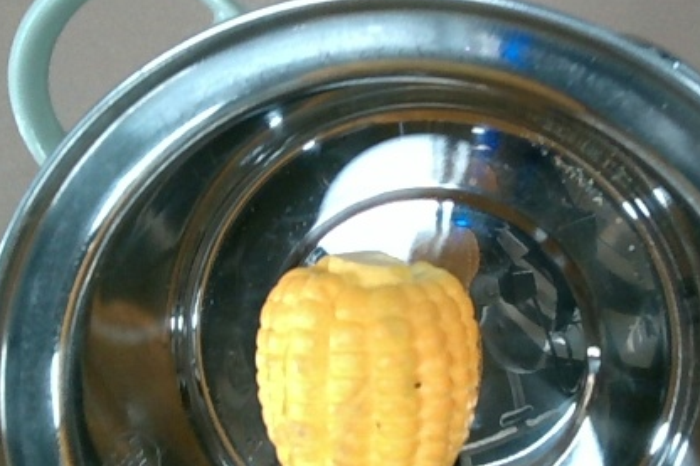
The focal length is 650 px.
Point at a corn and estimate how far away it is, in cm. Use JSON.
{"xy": [367, 337], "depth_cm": 13.0}
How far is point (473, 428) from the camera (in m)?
0.252
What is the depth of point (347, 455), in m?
0.132
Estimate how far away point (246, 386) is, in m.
0.220
